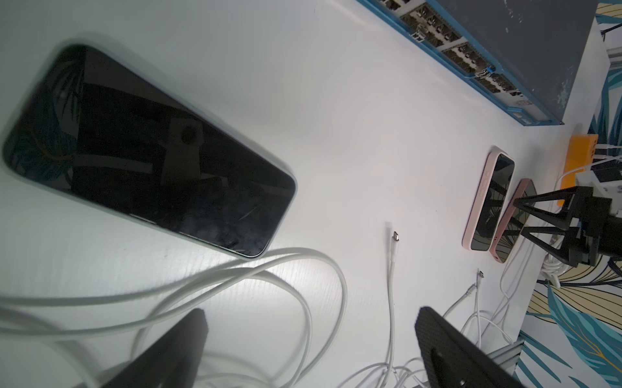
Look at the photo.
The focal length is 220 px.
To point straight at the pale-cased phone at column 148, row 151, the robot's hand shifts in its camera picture up.
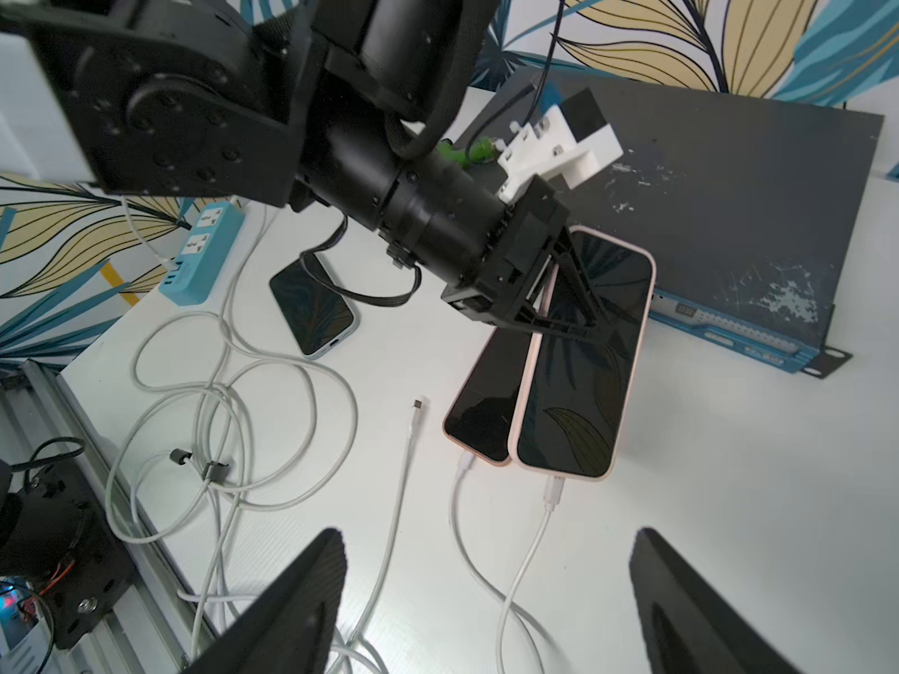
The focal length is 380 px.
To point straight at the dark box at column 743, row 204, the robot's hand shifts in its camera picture up.
